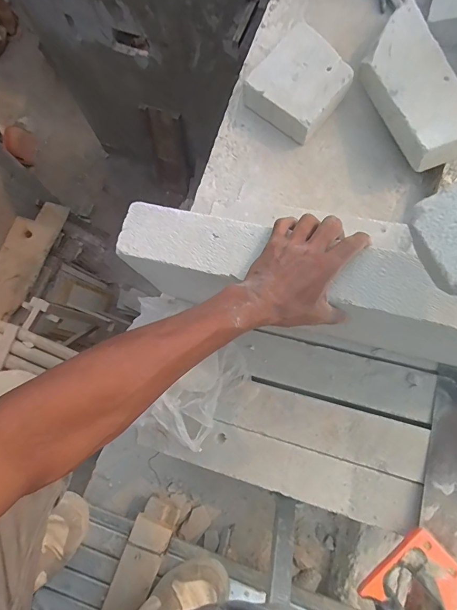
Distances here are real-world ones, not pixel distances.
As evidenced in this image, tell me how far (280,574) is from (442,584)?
0.217m

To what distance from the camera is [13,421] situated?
23.3cm

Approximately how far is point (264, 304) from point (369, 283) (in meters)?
0.126

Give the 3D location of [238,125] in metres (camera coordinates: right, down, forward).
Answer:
(0.027, -0.473, 0.971)

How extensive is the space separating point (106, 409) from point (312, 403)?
1.226 feet

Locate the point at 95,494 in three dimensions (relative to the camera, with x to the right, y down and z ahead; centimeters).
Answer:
(-27.7, 39.6, 76.4)

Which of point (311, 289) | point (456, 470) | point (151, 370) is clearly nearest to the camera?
point (151, 370)

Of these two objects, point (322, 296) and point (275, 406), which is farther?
point (275, 406)

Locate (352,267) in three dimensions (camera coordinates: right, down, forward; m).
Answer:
(0.138, -0.042, 0.408)

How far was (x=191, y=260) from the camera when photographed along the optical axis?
0.444 m

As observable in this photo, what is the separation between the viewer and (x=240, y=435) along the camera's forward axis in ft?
1.896

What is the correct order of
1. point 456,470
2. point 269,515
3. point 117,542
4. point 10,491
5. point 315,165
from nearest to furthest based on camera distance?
1. point 10,491
2. point 456,470
3. point 117,542
4. point 269,515
5. point 315,165

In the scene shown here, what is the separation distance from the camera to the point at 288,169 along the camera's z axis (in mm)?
924

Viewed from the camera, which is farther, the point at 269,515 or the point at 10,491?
the point at 269,515

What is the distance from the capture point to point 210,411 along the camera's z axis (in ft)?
1.833

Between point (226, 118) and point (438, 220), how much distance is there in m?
0.832

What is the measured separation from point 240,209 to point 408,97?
50.3 cm

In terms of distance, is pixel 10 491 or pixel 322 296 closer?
pixel 10 491

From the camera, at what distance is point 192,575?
0.567 meters

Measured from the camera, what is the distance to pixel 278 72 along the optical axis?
35.44 inches

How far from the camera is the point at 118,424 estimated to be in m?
0.288

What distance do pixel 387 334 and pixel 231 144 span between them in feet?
2.149

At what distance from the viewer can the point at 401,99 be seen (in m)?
0.836
